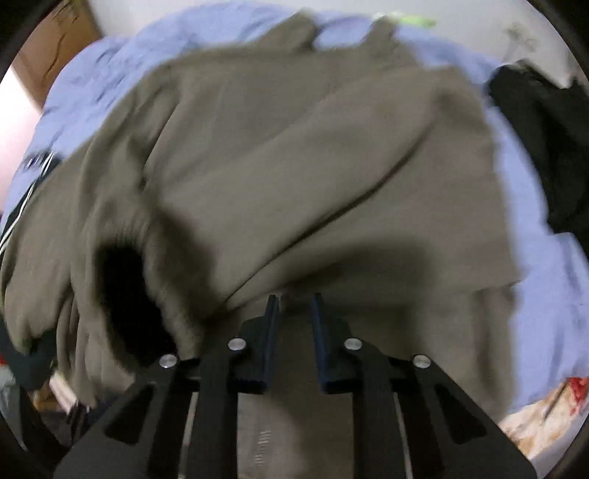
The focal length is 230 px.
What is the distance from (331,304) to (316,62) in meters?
0.275

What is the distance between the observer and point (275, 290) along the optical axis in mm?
146

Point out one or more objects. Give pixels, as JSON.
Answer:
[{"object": "black garment", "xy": [552, 147]}, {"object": "pale blue bedsheet", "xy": [545, 258]}]

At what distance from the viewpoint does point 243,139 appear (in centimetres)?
18.1

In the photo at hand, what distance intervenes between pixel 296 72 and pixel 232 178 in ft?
0.519

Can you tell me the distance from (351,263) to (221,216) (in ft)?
0.326

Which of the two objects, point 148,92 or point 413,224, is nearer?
point 413,224

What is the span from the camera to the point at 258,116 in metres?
0.186

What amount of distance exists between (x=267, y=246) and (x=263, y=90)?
0.170m

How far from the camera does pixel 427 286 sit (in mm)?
137

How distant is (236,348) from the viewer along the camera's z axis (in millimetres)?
75

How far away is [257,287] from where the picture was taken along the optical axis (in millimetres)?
146

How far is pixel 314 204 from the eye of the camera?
0.150 metres

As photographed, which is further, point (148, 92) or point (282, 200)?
point (148, 92)

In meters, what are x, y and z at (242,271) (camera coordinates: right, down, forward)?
(-0.036, 0.017, 0.147)

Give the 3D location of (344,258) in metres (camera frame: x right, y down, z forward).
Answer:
(0.032, 0.008, 0.144)

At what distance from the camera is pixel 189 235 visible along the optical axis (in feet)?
0.526

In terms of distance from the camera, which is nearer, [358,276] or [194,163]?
[358,276]
